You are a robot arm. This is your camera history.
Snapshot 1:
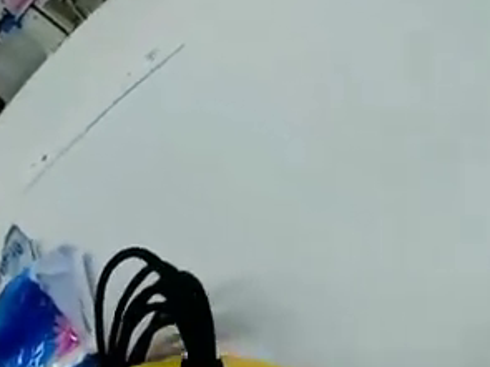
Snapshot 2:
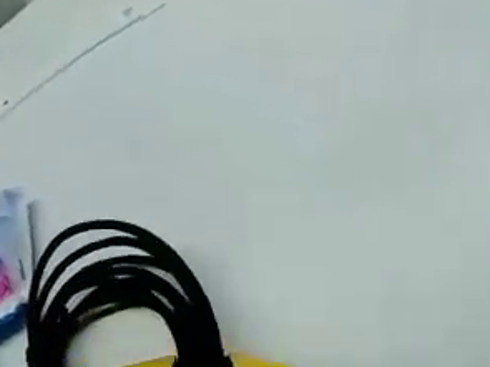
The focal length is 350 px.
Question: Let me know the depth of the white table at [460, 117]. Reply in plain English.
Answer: I'd say 14.6 cm.

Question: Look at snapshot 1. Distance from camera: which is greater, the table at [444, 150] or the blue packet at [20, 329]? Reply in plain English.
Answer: The blue packet sits farther back.

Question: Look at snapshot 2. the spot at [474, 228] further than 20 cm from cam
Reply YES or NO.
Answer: NO

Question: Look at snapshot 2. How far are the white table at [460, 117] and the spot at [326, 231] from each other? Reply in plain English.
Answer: 8.9 cm

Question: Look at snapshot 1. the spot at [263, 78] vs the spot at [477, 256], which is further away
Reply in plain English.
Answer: The spot at [263, 78].

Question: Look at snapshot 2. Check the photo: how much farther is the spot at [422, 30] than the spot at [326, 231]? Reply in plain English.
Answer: 4.0 cm farther.

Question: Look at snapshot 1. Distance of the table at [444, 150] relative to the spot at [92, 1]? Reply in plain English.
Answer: Just about 268.7 cm.

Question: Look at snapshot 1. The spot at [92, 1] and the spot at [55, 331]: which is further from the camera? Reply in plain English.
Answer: The spot at [92, 1].

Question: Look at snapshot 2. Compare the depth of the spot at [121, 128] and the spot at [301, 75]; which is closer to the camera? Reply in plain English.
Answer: It looks like the spot at [301, 75] is nearer.

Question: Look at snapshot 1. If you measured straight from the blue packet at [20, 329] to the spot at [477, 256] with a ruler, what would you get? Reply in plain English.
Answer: About 27.8 cm apart.

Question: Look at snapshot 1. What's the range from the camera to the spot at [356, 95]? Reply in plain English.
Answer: 19.4 cm or so.

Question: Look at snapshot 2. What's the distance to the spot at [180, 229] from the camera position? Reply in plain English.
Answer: Looks like 16.9 cm.

